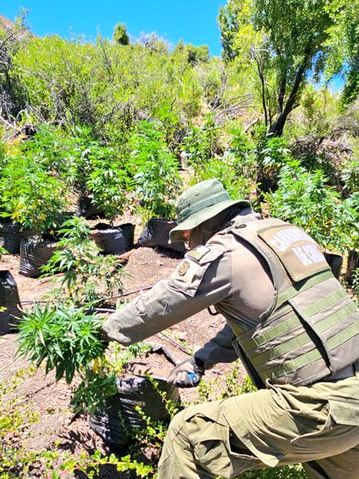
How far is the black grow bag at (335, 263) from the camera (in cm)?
483.2
